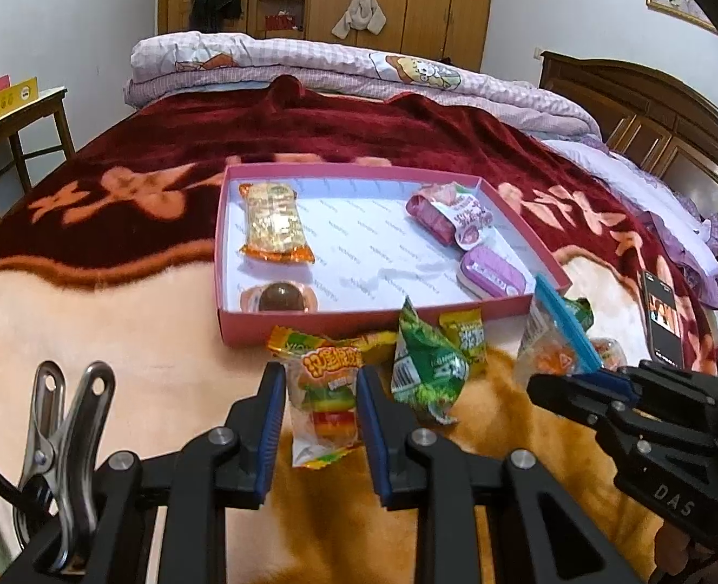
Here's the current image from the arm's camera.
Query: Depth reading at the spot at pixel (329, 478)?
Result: approximately 144 mm
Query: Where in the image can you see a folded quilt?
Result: (331, 64)
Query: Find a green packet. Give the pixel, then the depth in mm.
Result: (426, 373), 157 mm
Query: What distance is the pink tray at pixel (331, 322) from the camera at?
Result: approximately 182 mm
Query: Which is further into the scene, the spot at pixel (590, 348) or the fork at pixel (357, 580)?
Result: not visible
